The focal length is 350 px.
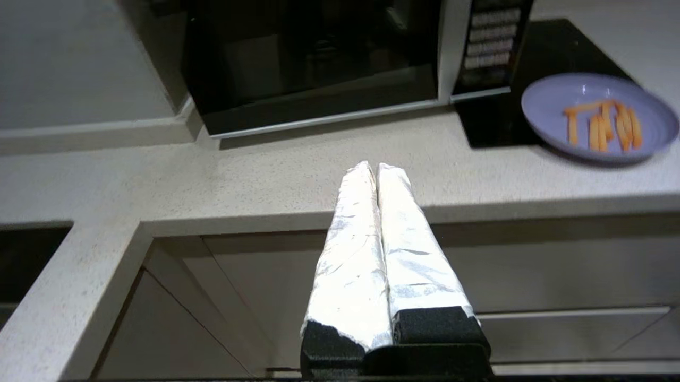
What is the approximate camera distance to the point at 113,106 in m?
0.549

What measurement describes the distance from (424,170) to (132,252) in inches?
15.89

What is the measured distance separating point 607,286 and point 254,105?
65.8cm

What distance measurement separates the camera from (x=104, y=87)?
20.58 inches

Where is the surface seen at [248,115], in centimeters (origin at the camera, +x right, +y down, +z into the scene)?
(-13.9, -12.1, 52.0)

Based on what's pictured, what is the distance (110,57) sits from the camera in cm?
48.5

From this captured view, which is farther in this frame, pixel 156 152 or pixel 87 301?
pixel 156 152

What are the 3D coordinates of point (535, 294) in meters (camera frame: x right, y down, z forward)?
(0.353, 0.179, 0.620)

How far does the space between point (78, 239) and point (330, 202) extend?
13.39 inches

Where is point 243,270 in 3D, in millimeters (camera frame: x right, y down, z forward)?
(-164, 126, 581)

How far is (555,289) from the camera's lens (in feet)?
1.982

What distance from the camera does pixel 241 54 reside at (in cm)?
45.5

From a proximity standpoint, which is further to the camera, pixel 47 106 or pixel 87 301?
pixel 47 106

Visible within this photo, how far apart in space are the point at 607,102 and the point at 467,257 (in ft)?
0.988

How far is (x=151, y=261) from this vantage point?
496 mm

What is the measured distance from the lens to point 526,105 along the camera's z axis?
19.25 inches

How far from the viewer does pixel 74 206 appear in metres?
0.498

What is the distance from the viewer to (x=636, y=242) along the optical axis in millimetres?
493

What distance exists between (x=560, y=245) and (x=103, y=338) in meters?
0.615

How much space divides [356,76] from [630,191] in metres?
0.378

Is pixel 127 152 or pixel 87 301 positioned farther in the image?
pixel 127 152
